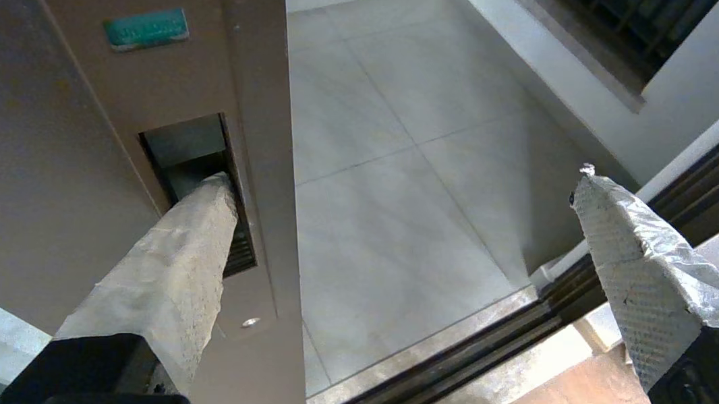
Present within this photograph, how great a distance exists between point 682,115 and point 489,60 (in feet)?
2.288

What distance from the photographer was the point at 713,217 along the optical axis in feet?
2.438

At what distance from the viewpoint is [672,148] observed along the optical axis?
4.211ft

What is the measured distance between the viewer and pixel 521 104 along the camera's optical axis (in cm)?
160.0

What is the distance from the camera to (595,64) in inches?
54.81

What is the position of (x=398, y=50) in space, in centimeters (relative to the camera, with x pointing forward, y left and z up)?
(167.4, -15.0, 57.3)

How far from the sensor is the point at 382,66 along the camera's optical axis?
1.629 metres

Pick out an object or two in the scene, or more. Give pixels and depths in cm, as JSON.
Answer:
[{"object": "floor track", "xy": [450, 373], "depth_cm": 109.9}]

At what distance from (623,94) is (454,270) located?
0.770 m

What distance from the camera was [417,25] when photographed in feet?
5.726

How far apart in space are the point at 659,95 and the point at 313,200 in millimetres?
1069

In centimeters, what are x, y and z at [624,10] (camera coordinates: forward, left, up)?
(136.5, -83.7, 60.4)

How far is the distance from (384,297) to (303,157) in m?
0.514

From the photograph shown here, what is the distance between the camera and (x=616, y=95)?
4.507 feet

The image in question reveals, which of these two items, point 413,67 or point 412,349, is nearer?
point 412,349

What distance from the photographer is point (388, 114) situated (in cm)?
152.5
